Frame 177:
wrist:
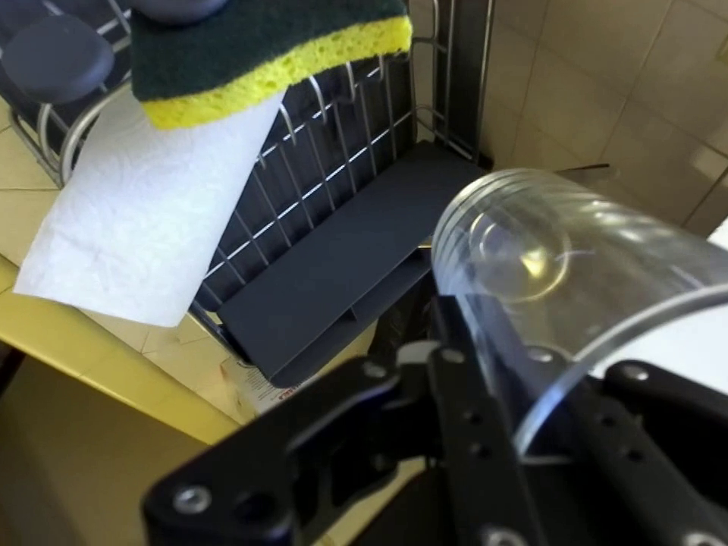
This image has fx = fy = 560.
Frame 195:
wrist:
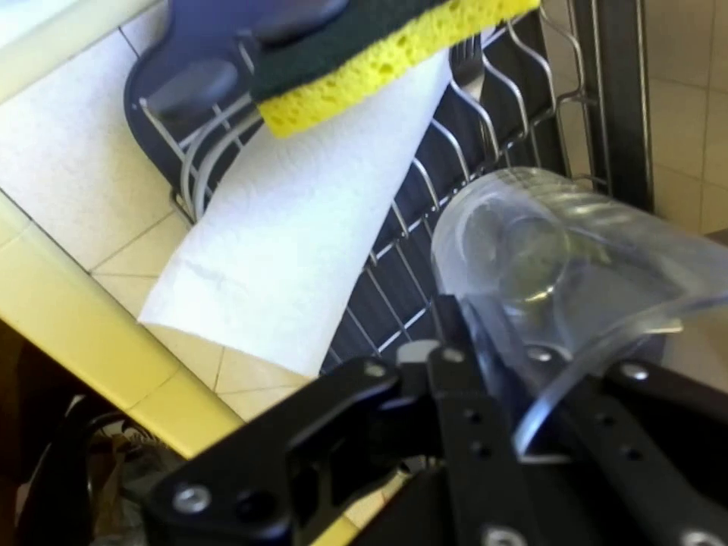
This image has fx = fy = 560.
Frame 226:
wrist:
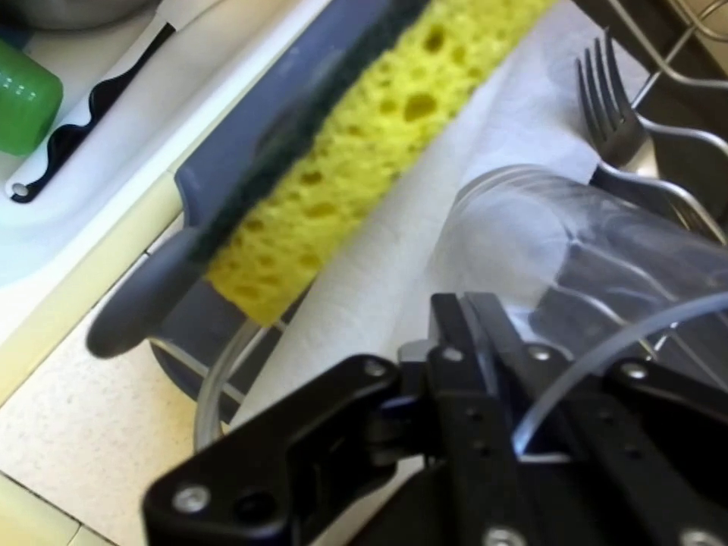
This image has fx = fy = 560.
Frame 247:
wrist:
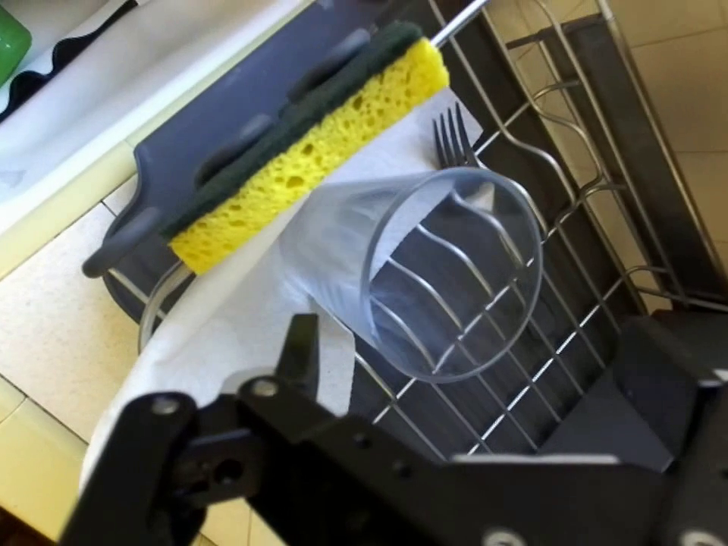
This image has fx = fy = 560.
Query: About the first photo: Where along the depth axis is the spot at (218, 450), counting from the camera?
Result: 3.7 inches
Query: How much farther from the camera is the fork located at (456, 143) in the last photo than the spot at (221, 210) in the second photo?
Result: 4.1 inches
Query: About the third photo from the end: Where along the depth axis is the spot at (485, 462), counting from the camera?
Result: 3.4 inches
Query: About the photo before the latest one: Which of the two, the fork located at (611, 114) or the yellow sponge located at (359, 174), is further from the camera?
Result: The fork
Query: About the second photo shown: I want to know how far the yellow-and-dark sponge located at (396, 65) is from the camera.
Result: 8.4 inches
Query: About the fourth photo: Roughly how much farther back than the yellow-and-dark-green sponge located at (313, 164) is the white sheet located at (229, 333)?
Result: 1.4 inches
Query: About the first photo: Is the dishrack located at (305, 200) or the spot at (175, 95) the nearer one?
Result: The spot at (175, 95)
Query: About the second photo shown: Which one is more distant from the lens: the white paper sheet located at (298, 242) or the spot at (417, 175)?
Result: The spot at (417, 175)
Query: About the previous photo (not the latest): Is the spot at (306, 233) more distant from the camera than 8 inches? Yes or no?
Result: No
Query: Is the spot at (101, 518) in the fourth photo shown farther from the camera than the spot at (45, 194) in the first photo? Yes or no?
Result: No
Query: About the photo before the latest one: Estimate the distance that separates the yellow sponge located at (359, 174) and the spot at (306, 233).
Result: 0.6 inches
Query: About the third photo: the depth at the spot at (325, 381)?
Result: 4.6 inches
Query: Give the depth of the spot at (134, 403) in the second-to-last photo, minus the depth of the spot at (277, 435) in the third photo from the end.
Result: 6.1 inches
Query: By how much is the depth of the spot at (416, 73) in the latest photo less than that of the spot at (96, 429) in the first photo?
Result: 38.3 inches
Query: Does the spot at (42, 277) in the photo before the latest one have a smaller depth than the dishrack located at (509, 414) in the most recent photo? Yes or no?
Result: Yes
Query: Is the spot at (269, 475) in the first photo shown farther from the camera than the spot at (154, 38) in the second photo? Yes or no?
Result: No
